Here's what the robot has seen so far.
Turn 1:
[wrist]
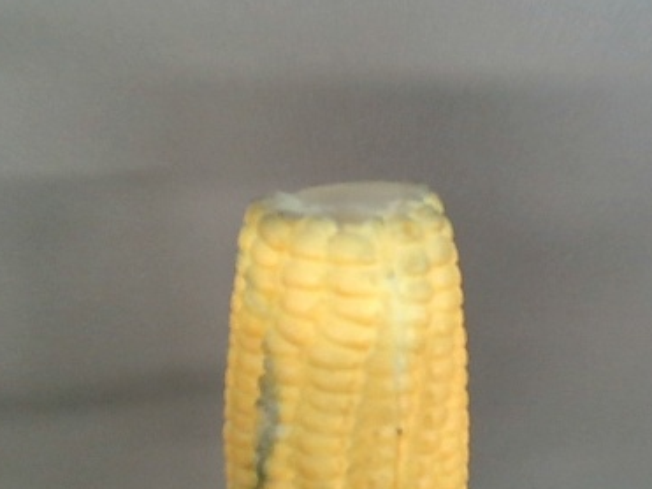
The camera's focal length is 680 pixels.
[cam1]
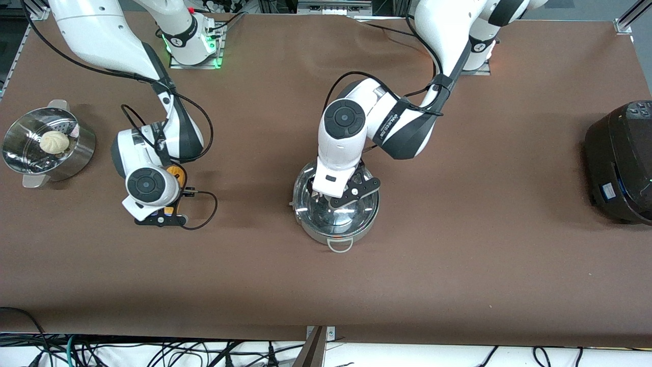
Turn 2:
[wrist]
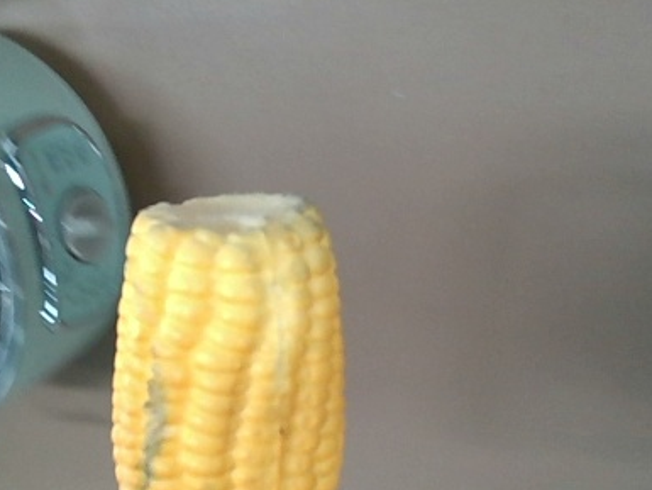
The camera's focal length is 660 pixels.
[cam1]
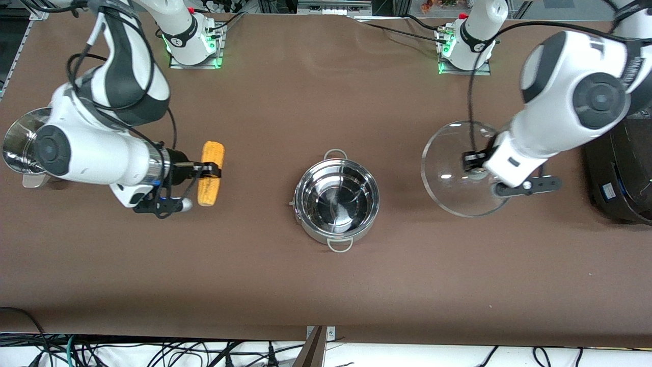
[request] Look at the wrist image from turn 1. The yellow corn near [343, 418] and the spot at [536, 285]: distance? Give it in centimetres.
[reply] 14.6 cm
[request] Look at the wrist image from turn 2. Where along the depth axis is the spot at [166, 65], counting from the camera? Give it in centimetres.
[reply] 41.7 cm
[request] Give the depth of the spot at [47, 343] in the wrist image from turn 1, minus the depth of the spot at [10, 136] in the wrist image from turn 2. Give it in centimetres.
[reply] -12.4 cm
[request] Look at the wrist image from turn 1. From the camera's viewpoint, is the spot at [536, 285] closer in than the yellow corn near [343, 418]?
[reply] nope
